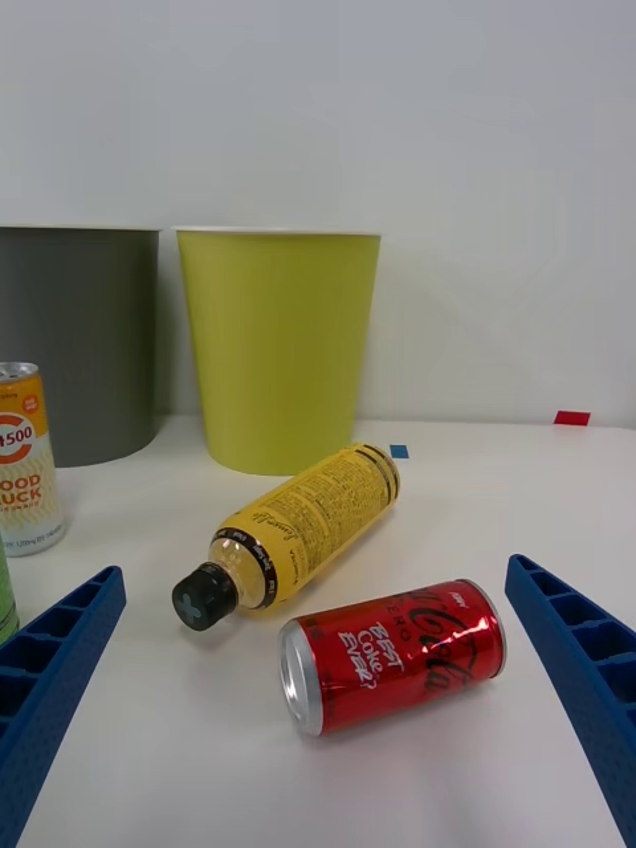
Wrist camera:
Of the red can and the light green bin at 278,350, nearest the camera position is the red can.
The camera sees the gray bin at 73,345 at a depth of 477mm.
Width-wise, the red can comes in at 52mm.
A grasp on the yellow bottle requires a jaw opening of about 63mm.
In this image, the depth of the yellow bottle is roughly 323mm.
